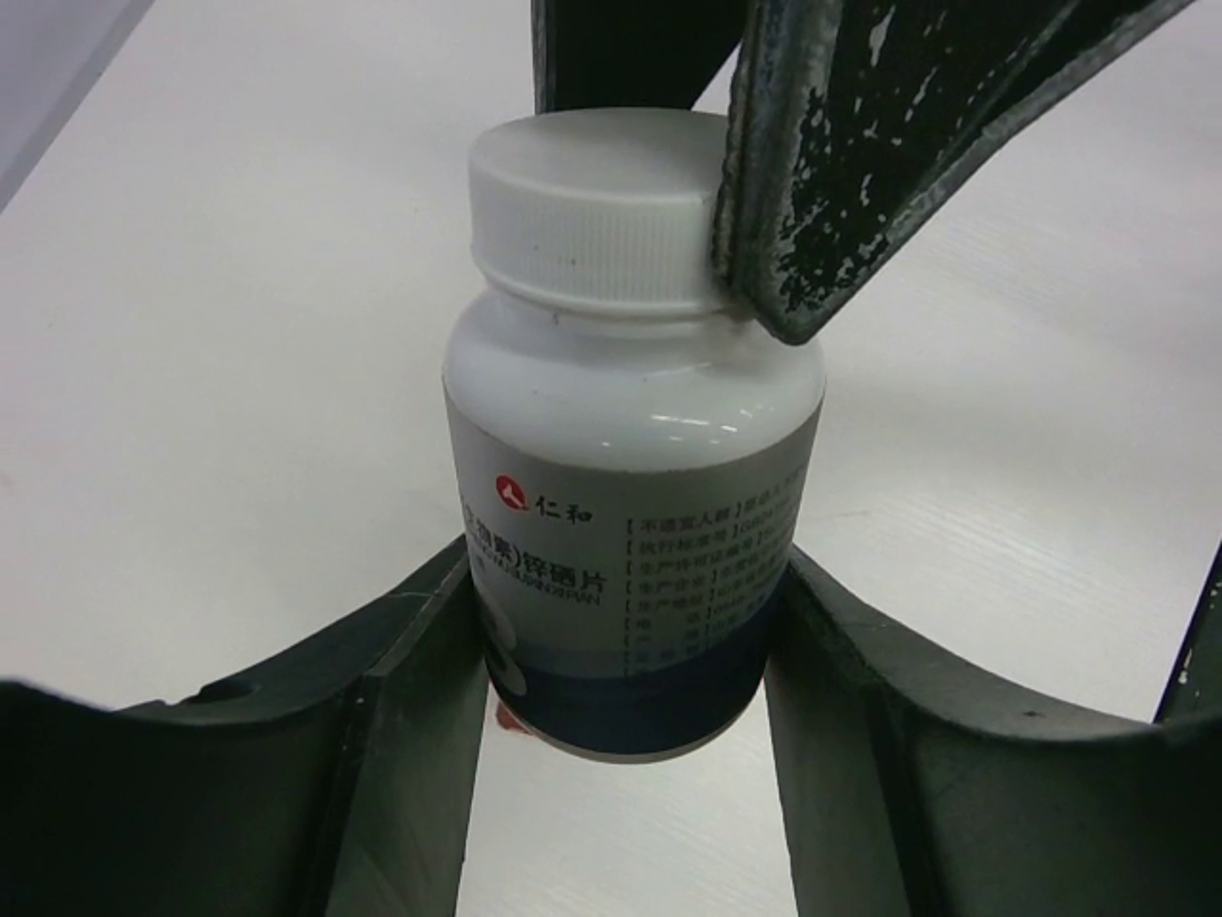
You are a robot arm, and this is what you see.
**Question:** 2 cm wide hole, the white pill bottle pass or not
Answer yes or no.
**Answer:** No.

**Question:** The white pill bottle — real length?
**Answer:** 9.1 cm.

**Question:** From the camera, how far is the white pill bottle?
**Answer:** 7.9 cm.

